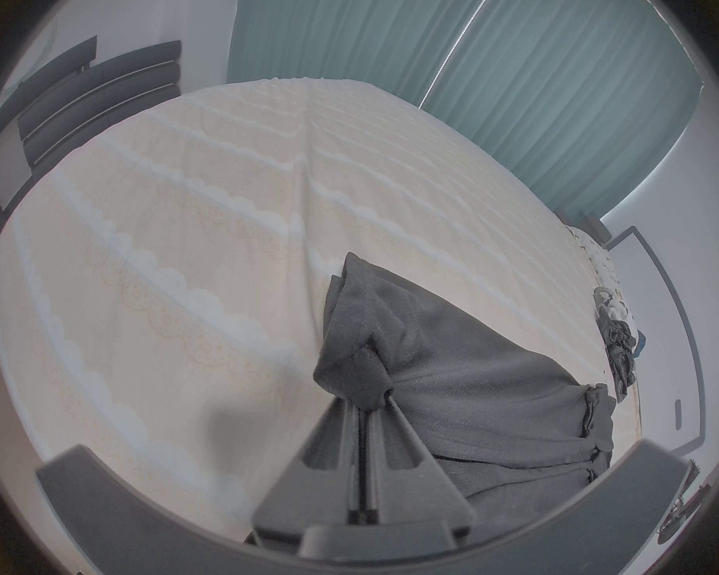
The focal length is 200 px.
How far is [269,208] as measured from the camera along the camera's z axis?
0.476 ft

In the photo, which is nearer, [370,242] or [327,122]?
[370,242]

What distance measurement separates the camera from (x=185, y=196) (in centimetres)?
12.2

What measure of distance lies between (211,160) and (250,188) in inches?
2.60

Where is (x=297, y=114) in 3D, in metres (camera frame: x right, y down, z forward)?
(-0.101, -0.281, 0.259)

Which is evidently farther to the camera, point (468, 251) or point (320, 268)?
point (468, 251)

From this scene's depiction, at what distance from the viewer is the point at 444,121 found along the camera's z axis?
107.2 centimetres

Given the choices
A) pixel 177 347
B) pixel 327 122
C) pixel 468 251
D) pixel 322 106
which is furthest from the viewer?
pixel 322 106

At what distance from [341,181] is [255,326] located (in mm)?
168

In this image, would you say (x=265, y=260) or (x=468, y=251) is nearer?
(x=265, y=260)

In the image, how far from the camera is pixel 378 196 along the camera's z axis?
8.23 inches

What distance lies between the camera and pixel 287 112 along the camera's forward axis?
0.836 feet

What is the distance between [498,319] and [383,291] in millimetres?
137

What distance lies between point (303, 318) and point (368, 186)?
16.8 centimetres

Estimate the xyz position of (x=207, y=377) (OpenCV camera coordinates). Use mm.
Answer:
(-75, 44, 81)

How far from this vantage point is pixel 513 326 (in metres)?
0.191

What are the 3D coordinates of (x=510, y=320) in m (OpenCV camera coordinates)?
(0.168, 0.038, 0.194)

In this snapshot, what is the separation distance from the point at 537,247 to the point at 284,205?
1.723 ft

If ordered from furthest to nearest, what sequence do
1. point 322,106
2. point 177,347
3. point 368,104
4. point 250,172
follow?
point 368,104
point 322,106
point 250,172
point 177,347

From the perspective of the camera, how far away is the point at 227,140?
0.172 meters

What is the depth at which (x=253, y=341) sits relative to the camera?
0.099 m

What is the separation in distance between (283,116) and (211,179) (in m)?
0.196

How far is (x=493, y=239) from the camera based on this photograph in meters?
0.273
